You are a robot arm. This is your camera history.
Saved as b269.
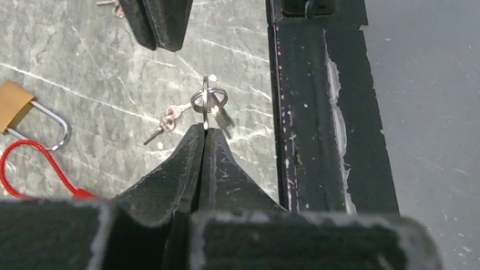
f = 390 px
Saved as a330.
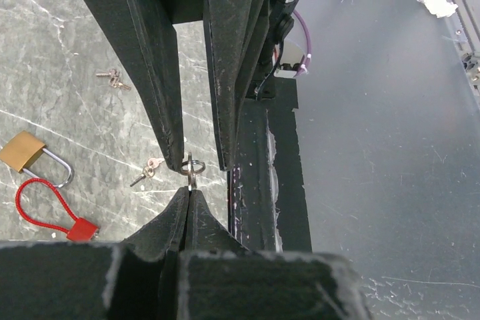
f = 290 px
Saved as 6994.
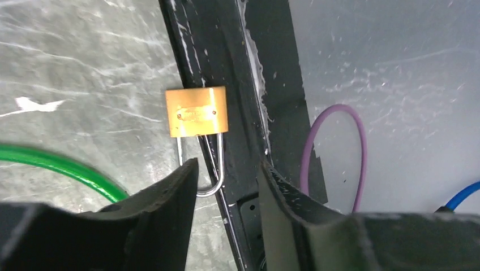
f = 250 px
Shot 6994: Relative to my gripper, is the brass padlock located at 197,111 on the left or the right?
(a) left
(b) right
(a) left
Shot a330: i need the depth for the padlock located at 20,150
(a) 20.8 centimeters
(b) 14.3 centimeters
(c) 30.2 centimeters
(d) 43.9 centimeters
(d) 43.9 centimeters
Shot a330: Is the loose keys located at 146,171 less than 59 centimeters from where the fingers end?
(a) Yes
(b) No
(a) Yes
